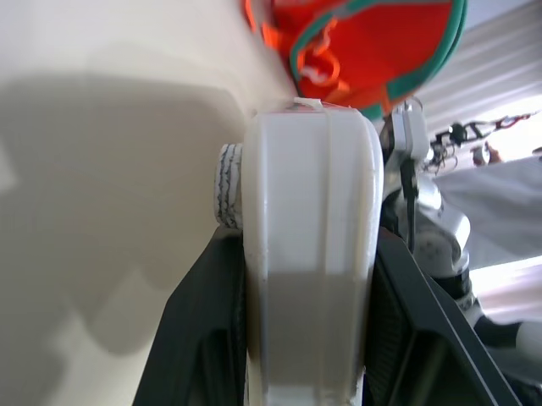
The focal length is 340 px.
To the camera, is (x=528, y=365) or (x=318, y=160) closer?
(x=318, y=160)

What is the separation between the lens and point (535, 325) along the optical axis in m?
0.36

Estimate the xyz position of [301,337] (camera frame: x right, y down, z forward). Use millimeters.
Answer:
(6, 27, 66)

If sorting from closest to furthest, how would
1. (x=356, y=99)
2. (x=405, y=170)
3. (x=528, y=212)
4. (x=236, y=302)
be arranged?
(x=236, y=302)
(x=405, y=170)
(x=356, y=99)
(x=528, y=212)

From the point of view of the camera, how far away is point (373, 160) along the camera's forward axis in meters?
0.06

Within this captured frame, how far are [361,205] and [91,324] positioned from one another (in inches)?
3.90

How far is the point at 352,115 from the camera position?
0.06 metres

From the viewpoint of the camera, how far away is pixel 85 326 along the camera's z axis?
0.11 meters

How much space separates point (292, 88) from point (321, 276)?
15.11 inches

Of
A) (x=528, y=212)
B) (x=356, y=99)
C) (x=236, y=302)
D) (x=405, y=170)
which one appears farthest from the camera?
(x=528, y=212)

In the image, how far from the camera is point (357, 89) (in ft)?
1.48

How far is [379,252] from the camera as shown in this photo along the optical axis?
0.07 meters

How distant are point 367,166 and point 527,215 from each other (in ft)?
3.51

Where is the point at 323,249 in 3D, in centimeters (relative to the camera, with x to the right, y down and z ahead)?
(1.0, 0.8, 6.2)

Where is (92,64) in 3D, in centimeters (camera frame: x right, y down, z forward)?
(-7.5, -5.9, 13.9)

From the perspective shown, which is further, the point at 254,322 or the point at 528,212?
the point at 528,212

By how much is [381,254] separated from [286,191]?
0.02 meters

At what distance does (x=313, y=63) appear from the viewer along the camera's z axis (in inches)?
16.38

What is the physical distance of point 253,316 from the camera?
6.7 cm

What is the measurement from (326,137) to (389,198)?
231mm

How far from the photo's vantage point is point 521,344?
1.135 feet
